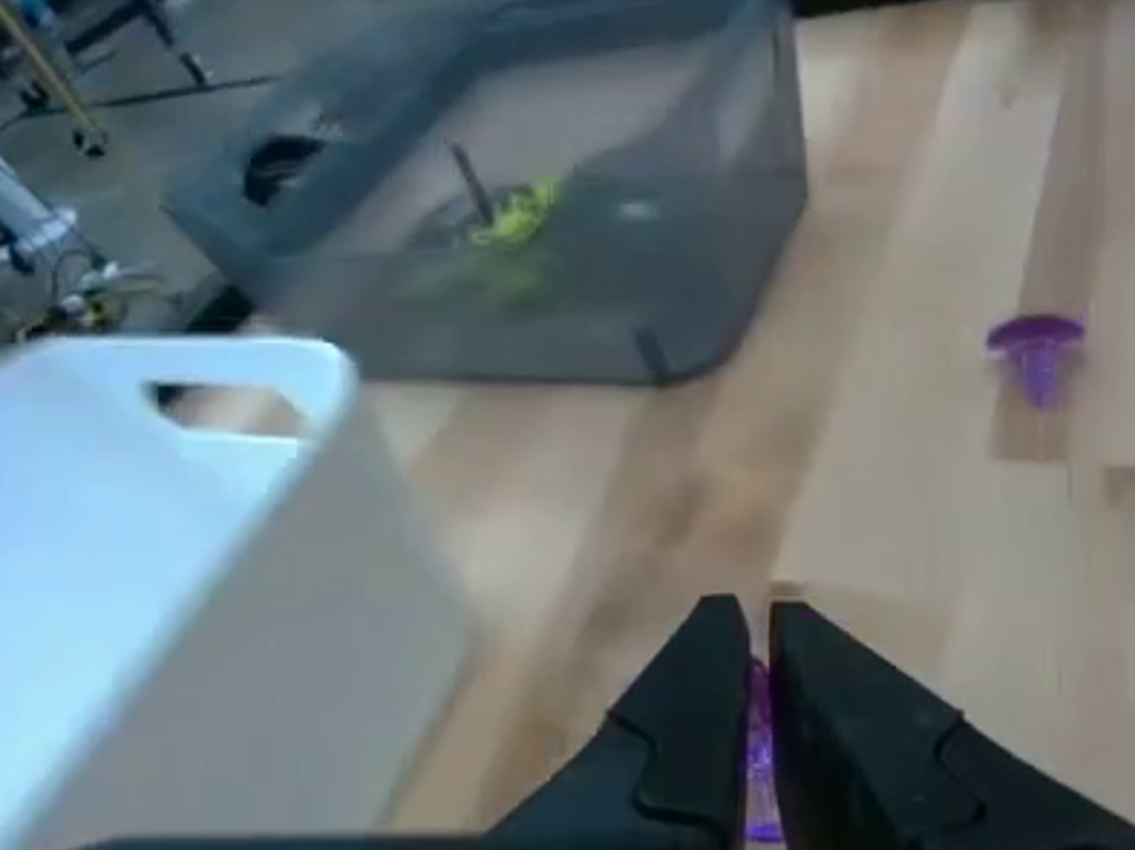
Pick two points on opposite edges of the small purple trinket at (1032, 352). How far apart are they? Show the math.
Physical size ≈ 2.1 cm
Endpoints: (989, 333), (1062, 366)
Size in pixels = √((1062 − 989)² + (366 − 333)²) = 80 px
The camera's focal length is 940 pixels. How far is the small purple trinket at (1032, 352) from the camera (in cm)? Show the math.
Distance = focal length × physical size / size in pixels = 940 × 2.1 / 80 = 24.7 cm
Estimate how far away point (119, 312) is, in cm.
251.6
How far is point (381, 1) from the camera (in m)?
3.731
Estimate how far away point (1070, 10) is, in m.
0.372
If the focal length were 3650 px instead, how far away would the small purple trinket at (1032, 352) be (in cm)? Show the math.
Distance = focal length × physical size / size in pixels = 3650 × 2.1 / 80 = 95.8 cm
